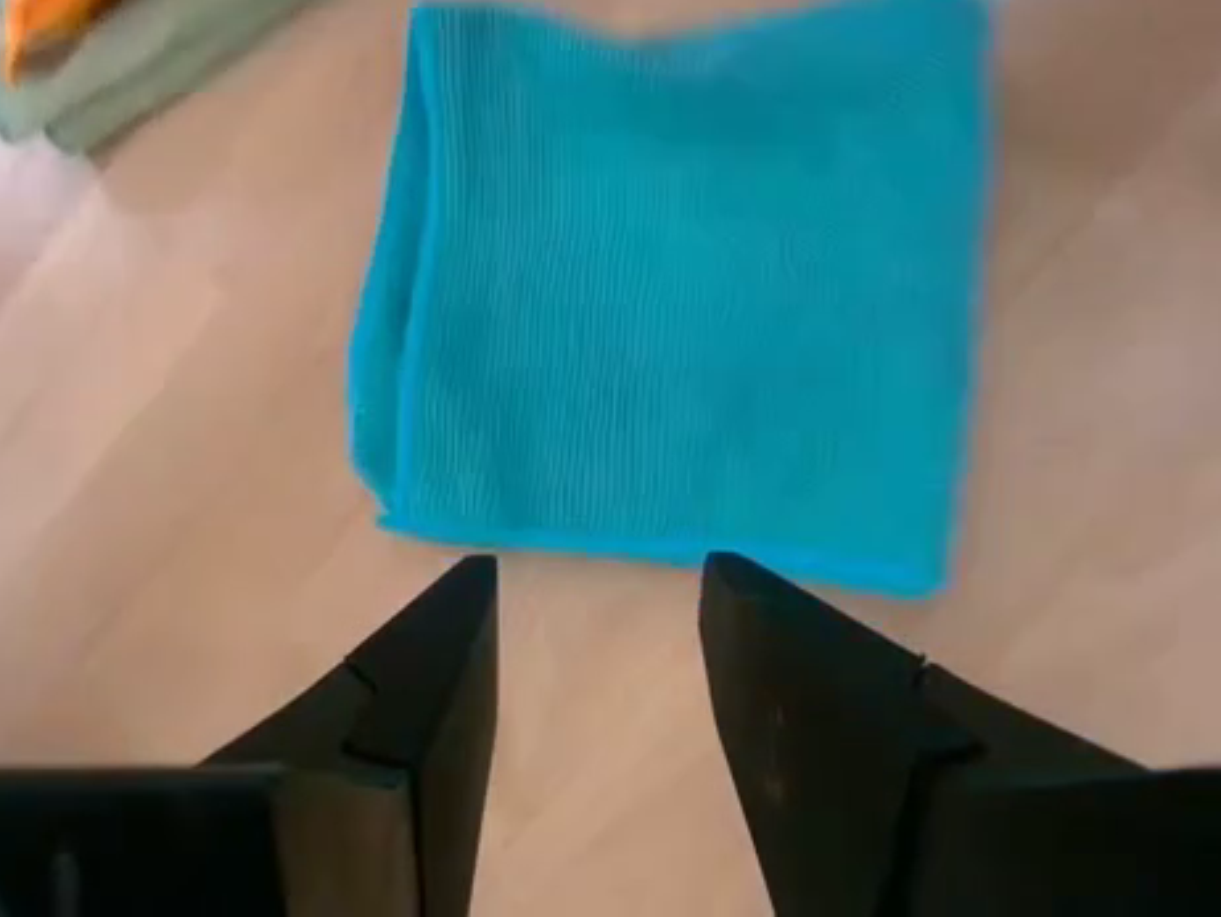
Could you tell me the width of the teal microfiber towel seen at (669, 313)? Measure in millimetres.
156 mm
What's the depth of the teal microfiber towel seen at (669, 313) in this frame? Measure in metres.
0.22 m
